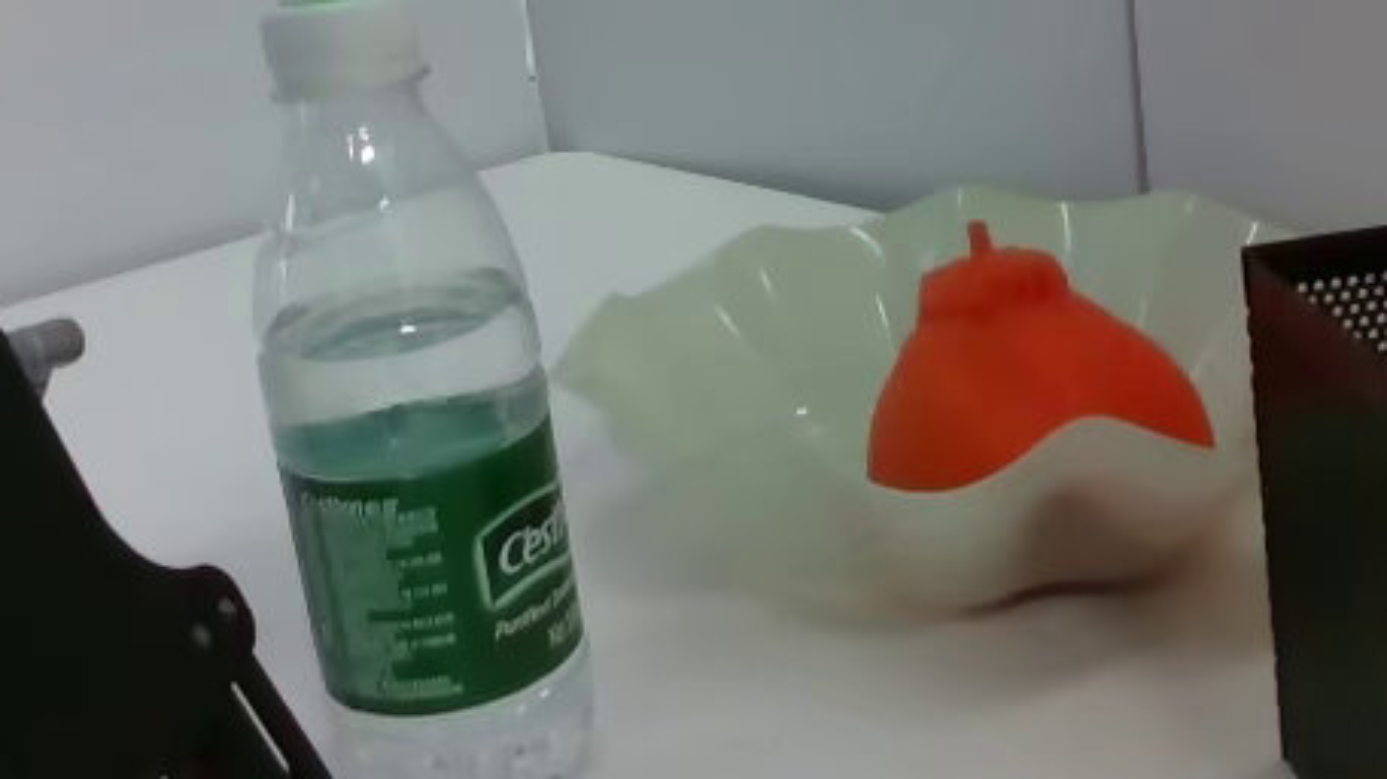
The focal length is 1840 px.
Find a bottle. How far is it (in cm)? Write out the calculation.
Location: (409, 448)
Edges: (273, 429), (546, 384)
Apparent size = √((546 − 273)² + (429 − 384)²) = 277 px
Real size ≈ 5.8 cm
Distance from the camera = focal length × real size ÷ apparent size = 1840 × 5.8 ÷ 277 = 38.5 cm
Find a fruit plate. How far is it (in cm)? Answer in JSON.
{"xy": [679, 357], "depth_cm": 56.0}
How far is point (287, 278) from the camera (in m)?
0.388
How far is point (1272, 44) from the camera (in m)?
0.639
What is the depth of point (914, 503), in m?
0.410
